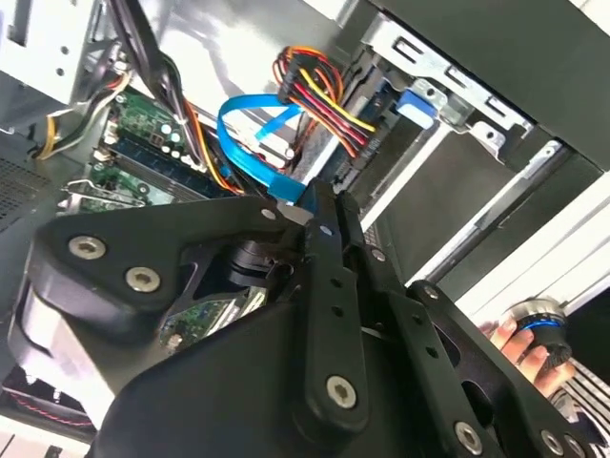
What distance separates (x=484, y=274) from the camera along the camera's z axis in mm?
196

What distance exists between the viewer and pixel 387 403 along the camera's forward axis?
0.077 m

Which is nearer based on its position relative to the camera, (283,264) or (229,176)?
(283,264)

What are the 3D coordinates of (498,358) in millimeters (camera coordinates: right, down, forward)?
(53, 36, 103)

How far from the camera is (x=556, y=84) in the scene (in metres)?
0.145

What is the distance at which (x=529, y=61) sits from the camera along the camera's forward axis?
141 millimetres

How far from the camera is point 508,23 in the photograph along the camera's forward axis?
135 mm

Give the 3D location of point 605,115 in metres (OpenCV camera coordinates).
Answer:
(0.122, -0.045, 0.151)

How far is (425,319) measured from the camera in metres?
0.098

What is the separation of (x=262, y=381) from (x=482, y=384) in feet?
0.214

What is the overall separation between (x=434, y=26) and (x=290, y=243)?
96 mm

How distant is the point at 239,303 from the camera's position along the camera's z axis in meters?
0.341

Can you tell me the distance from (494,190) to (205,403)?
6.78 inches

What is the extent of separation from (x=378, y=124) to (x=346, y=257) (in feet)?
0.238

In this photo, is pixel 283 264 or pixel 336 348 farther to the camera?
pixel 283 264

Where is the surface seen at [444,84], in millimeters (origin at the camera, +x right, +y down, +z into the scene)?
(57, -57, 152)

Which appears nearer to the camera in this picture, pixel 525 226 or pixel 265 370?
pixel 265 370

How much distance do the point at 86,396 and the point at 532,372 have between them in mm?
460

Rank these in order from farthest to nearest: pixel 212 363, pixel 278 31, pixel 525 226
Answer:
pixel 278 31, pixel 525 226, pixel 212 363

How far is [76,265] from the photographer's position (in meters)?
0.068

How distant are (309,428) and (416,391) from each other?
0.090 ft

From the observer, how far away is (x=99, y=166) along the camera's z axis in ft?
1.132

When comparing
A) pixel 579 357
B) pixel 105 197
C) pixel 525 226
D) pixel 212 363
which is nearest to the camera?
pixel 212 363
